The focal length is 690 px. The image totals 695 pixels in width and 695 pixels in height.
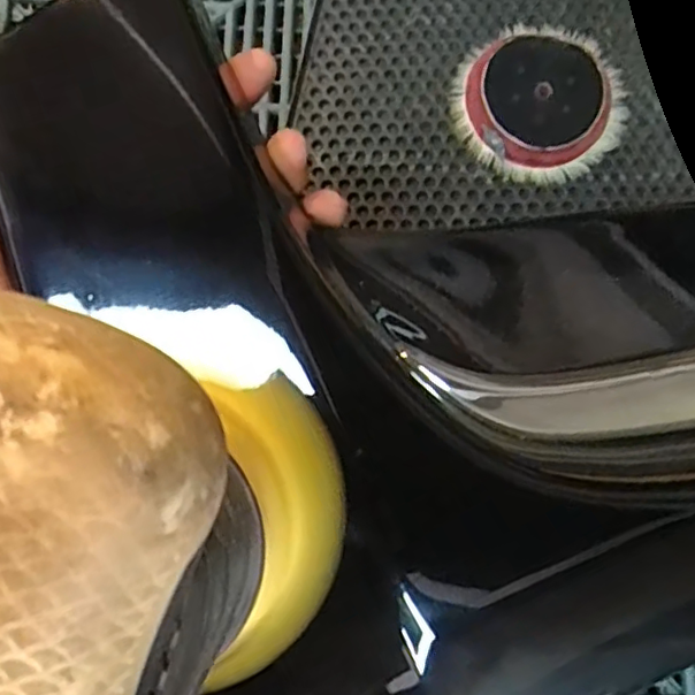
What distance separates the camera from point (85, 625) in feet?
0.297

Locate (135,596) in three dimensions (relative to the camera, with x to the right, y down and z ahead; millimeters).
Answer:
(-29, 34, 93)

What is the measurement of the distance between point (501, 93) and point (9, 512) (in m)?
0.402

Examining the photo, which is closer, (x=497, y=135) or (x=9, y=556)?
(x=9, y=556)

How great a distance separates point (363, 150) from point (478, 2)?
0.427 ft

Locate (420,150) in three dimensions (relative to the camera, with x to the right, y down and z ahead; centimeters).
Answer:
(4.6, -12.5, 43.7)

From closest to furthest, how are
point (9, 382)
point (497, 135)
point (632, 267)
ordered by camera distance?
point (9, 382)
point (632, 267)
point (497, 135)

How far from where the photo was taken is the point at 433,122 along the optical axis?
1.443 ft

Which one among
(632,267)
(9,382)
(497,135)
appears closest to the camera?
(9,382)

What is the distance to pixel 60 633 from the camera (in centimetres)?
9.0

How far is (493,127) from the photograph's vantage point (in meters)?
0.417

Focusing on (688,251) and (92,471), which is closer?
(92,471)

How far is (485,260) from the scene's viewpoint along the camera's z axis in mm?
262

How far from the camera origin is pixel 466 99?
431 millimetres

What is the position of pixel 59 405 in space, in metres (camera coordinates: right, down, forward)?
(-0.036, 0.007, 0.086)

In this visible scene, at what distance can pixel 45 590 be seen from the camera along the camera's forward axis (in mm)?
88

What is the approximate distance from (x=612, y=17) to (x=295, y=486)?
1.346 feet

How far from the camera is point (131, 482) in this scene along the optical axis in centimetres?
8.8

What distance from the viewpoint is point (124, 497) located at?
0.088 m

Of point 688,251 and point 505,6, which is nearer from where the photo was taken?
point 688,251

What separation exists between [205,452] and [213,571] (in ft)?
0.207

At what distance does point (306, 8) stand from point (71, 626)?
46.1 cm
